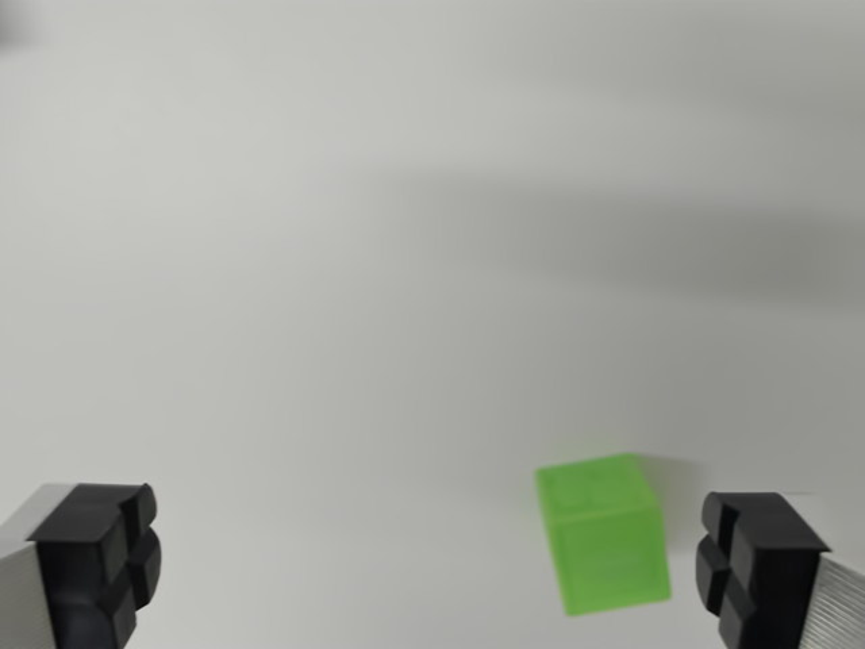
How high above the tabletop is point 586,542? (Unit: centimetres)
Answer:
5.4 centimeters
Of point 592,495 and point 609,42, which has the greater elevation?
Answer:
point 592,495
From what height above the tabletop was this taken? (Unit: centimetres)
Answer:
33.8 centimeters
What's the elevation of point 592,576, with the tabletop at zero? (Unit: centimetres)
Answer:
5.5 centimeters
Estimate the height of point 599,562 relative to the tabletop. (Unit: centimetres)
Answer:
5.5 centimeters
